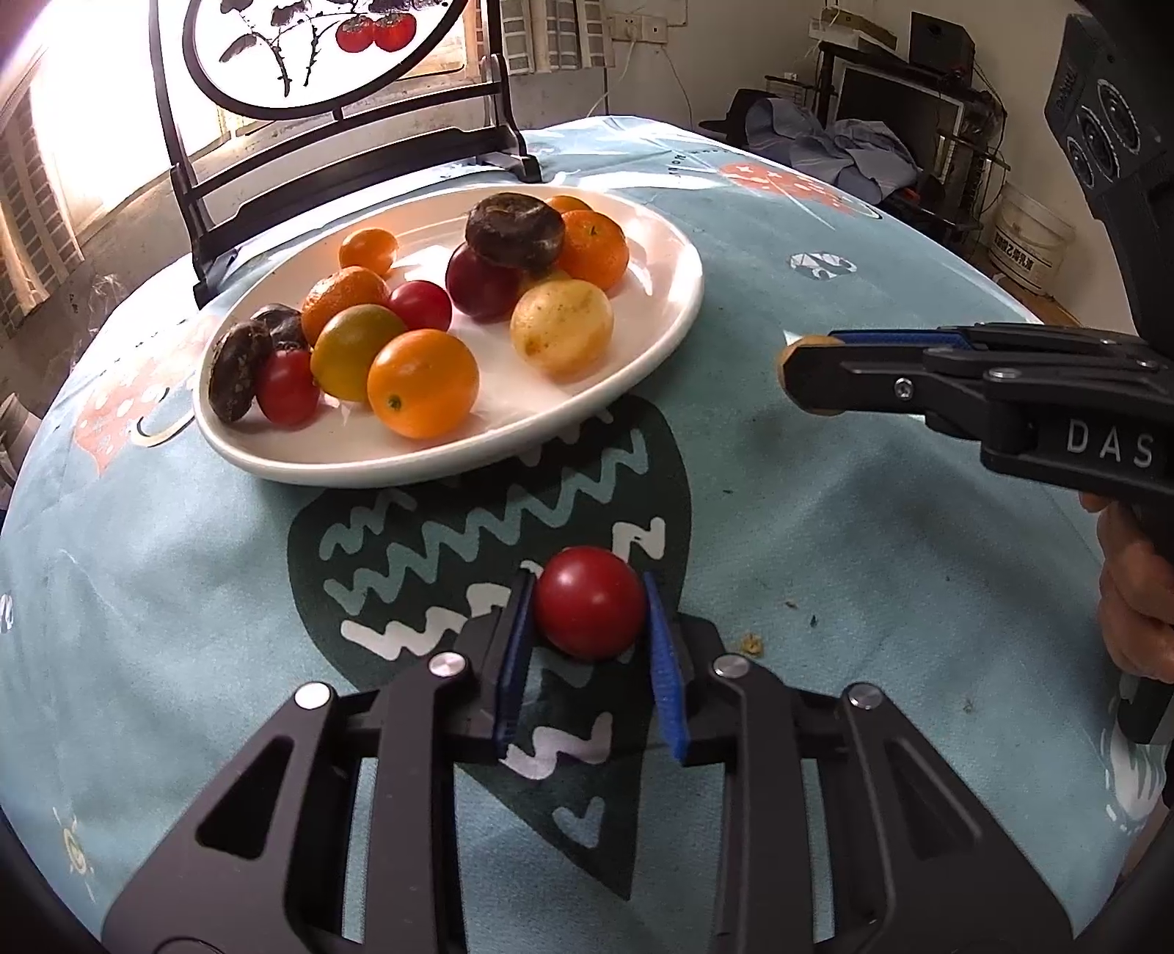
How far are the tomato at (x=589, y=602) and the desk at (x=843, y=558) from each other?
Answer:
0.089 m
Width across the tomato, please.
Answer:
0.029 m
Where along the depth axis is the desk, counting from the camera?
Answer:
0.130 m
